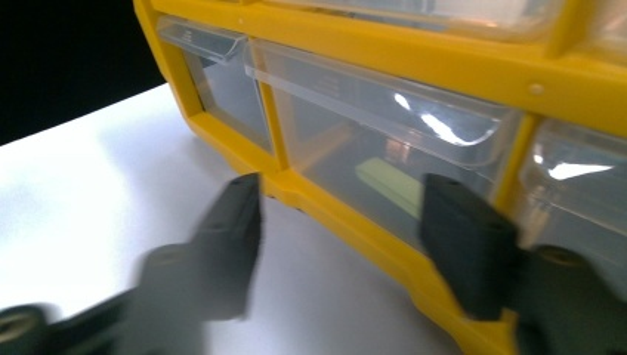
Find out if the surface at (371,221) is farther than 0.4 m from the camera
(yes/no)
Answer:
no
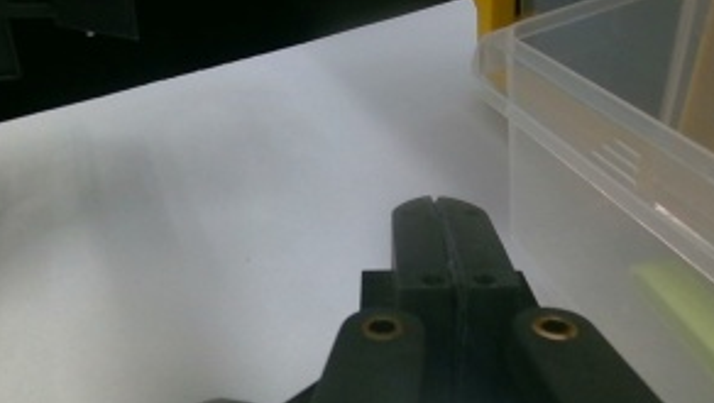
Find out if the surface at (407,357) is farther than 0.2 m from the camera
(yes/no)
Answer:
no
